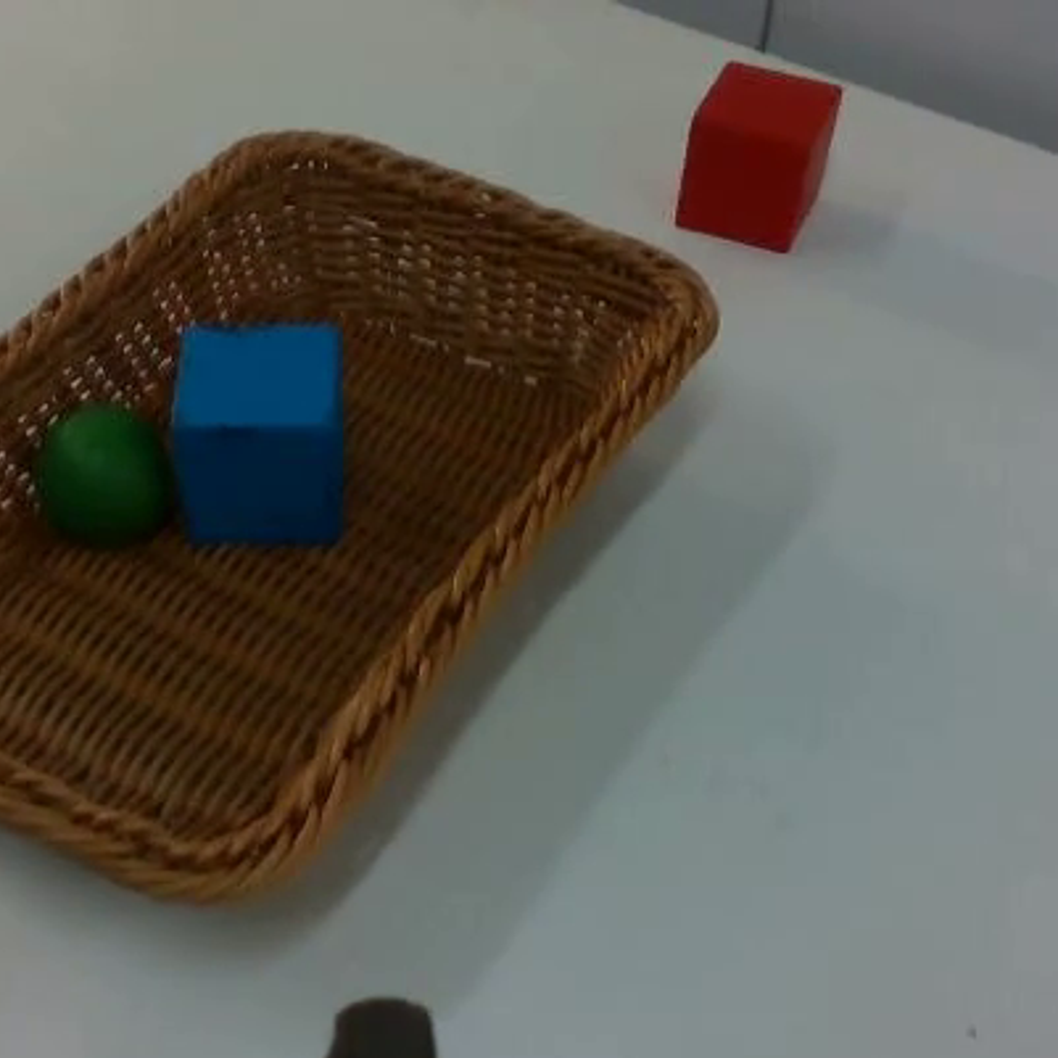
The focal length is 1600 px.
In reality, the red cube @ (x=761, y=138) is 53 mm wide.
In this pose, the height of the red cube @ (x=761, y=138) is 50 mm.
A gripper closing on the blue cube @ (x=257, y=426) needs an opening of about 51 mm.
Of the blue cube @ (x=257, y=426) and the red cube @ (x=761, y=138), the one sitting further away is the red cube.
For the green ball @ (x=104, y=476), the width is 43 mm.
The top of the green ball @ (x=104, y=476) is 51 mm above the tabletop.
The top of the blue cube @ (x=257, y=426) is 68 mm above the tabletop.
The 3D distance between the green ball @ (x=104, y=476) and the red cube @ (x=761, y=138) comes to 302 mm.
